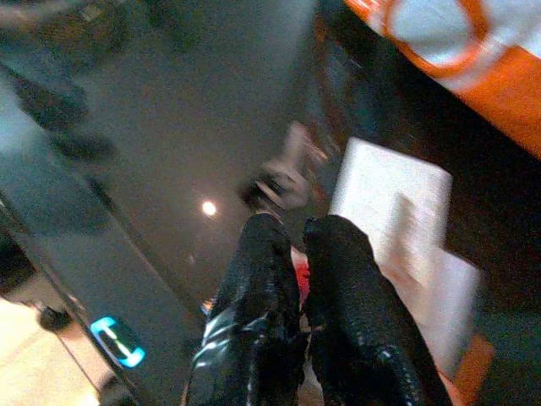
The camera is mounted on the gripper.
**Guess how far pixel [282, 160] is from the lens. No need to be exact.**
171 millimetres

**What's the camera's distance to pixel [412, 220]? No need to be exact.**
153 millimetres

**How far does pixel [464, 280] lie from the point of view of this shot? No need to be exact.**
147 millimetres

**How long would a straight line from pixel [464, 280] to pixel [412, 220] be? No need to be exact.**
34 millimetres

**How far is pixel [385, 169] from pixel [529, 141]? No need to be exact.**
68 millimetres

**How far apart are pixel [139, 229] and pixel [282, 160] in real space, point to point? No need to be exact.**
77 millimetres

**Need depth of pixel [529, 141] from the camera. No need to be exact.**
158 millimetres

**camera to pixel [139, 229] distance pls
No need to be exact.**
163 millimetres

